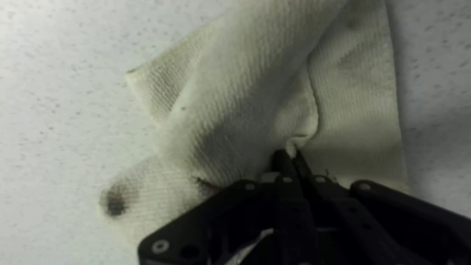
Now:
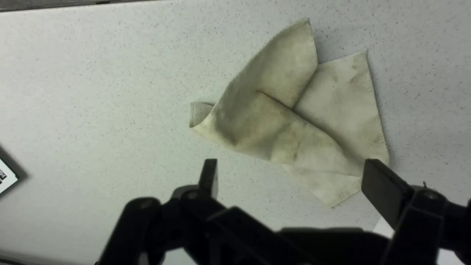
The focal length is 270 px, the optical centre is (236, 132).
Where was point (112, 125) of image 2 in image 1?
[29, 140]
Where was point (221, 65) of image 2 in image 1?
out of view
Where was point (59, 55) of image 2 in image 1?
out of view
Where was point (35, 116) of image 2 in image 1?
out of view
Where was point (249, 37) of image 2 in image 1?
out of view
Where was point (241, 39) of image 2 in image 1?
out of view
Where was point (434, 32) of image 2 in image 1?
out of view
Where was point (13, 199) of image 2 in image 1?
out of view
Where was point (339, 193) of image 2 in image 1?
out of view
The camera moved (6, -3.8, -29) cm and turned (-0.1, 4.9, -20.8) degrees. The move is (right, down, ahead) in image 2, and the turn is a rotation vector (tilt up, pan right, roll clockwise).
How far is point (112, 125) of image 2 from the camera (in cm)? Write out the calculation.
Match in image 1: (29, 140)
Lens distortion: small
Corrected for the turn = (29, 140) rotated by (0.1, -4.9, 20.8) degrees = (2, 56)
Disparity in x = 2 - 112 = -110 px
Pixels from centre = 2 - 236 = -234 px
Depth = (focal length * move right - pixels from centre * move ahead) / disparity = (270 * 6 - (-234) * (-29)) / (-110) = (1620 - 6786) / (-110) = -5166 / (-110) = 47.0 cm
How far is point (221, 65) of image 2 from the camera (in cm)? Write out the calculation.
Match in image 1: out of view, so can't triangulate
Depth by eye ≈ 38.1 cm
